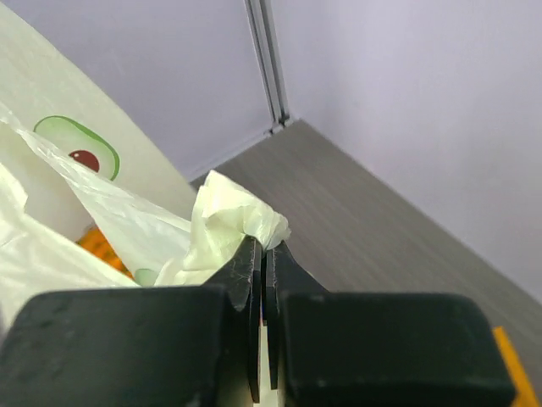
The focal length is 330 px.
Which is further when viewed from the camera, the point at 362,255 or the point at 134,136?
the point at 362,255

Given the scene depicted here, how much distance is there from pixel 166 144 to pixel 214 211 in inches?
20.25

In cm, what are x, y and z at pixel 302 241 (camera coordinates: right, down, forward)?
(4.4, 5.5, 47.7)

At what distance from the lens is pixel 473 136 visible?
33.8 cm

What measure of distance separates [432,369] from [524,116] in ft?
1.115

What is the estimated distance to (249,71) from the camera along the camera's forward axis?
593 millimetres

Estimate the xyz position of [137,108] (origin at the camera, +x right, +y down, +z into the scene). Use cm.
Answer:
(-21.6, -15.1, 52.8)

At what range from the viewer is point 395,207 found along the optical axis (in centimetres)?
48.2

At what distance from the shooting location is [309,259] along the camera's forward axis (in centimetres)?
45.8

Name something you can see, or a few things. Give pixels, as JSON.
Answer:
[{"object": "orange fruit", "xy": [101, 247]}]

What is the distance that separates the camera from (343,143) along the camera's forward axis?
0.559 m

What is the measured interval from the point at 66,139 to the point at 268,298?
198 millimetres

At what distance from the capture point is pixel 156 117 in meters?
0.554

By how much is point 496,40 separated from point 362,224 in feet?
0.879

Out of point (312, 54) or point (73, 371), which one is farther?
point (312, 54)

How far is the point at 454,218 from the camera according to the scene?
0.424 meters

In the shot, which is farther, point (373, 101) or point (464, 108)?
point (373, 101)

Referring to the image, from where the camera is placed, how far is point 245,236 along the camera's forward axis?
0.128 metres
